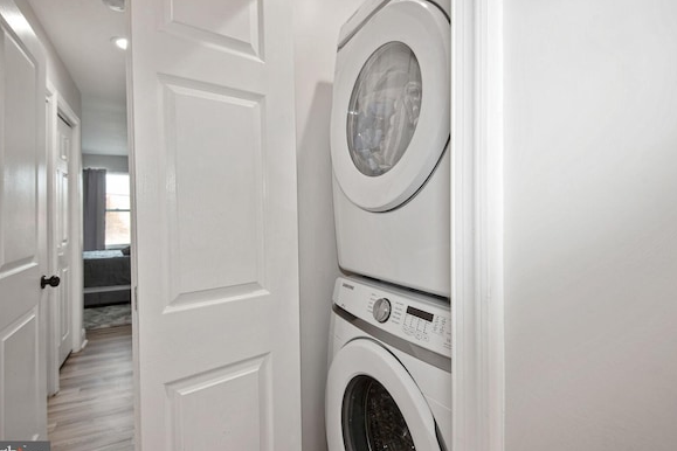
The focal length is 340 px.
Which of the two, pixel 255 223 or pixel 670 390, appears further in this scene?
pixel 255 223

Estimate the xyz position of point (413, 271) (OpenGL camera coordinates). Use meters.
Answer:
(0.19, -0.11, -0.85)

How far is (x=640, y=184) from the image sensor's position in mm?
417

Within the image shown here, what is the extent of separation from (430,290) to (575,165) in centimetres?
42

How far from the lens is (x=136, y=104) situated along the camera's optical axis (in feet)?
3.01

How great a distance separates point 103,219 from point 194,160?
7.59 metres

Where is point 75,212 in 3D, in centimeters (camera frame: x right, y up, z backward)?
(-239, 12, -317)

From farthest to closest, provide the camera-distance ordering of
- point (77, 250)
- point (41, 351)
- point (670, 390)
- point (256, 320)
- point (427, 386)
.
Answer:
point (77, 250), point (41, 351), point (256, 320), point (427, 386), point (670, 390)

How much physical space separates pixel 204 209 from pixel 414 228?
62 cm

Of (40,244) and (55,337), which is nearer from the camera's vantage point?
(40,244)

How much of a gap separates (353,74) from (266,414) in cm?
115

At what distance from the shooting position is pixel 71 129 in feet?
10.2

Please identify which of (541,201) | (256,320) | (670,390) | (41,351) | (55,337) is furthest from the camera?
(55,337)

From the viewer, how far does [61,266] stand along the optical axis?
9.13 feet

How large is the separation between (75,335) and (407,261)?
11.6 ft

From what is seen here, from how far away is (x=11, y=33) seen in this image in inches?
50.5

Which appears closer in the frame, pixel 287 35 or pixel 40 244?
pixel 287 35

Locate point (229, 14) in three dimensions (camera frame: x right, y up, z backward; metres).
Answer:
(-0.34, 0.67, -1.08)

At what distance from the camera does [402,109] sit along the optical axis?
2.98ft

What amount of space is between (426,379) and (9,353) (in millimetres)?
1496

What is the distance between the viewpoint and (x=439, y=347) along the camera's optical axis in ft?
2.46

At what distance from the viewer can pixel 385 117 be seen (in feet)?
3.19

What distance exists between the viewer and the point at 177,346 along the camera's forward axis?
38.9 inches
